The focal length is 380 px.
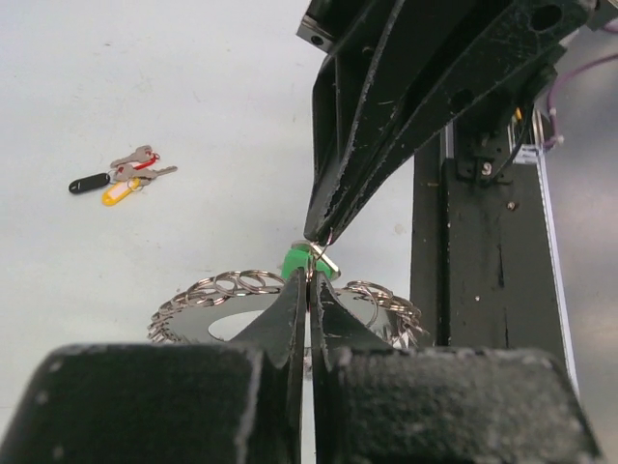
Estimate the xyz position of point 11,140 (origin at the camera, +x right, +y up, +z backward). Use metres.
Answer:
(-0.385, 0.120, -0.477)

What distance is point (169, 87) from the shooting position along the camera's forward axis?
20.76 inches

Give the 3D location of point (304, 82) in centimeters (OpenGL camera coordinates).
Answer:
(-1.1, 21.9, -54.1)

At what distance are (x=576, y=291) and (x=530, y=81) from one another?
23.5 cm

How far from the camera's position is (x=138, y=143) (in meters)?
0.483

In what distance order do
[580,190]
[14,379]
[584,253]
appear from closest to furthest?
[14,379]
[584,253]
[580,190]

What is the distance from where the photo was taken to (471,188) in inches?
18.39

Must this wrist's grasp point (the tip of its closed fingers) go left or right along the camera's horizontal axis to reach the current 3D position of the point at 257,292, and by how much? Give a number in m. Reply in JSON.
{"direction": "left", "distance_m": 0.024}

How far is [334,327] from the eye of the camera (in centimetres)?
9.1

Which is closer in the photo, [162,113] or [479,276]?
[479,276]

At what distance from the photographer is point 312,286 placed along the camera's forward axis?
130mm

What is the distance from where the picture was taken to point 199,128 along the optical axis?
0.498 metres

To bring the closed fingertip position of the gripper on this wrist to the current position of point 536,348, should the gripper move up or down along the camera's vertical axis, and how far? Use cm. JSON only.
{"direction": "down", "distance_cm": 9.9}

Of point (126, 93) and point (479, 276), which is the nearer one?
point (479, 276)

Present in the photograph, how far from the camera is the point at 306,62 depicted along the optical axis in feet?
1.833

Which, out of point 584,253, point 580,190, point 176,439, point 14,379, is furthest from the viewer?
point 580,190

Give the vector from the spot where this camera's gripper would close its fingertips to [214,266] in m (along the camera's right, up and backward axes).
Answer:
(-0.105, -0.017, -0.265)

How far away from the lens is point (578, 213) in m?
0.459

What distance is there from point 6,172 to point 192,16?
0.356 meters

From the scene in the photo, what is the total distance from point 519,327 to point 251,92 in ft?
1.462

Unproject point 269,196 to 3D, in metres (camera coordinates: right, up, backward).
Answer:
(-0.051, 0.046, -0.455)

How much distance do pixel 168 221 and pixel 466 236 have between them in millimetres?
347

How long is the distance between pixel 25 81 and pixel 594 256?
0.771 m

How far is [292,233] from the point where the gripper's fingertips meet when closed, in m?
0.287

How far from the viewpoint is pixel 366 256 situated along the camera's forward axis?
1.401 ft

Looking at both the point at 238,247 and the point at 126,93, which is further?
the point at 126,93
